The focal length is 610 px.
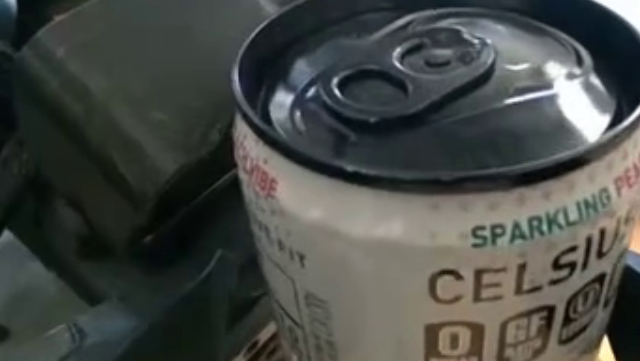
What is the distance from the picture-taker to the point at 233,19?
115 mm

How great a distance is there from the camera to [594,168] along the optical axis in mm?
67

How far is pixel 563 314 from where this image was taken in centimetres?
7.6

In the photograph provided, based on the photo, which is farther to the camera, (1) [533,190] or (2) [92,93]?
(2) [92,93]

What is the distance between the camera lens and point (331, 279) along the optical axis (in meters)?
0.076

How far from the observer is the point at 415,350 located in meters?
0.078

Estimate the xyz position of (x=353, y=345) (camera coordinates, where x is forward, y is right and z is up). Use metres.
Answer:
(0.081, 0.005, -0.022)

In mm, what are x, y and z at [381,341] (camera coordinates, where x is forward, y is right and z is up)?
(79, 8, -21)

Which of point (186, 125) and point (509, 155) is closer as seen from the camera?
point (509, 155)

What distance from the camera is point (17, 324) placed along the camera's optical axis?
2335 millimetres

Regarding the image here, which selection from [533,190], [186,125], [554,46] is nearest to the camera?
[533,190]

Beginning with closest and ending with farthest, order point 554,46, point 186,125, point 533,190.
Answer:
1. point 533,190
2. point 554,46
3. point 186,125

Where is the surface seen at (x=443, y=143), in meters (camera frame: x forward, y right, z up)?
(0.072, 0.015, 0.004)

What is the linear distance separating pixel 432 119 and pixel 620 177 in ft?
0.077

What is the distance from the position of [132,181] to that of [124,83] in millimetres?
17

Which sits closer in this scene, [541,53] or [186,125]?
[541,53]

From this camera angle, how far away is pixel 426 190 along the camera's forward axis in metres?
0.066

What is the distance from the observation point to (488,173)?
65 millimetres

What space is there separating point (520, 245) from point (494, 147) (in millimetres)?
12

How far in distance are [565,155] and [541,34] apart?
31mm

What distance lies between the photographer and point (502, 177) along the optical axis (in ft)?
0.213

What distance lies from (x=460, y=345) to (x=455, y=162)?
0.079ft

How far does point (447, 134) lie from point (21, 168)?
118 millimetres
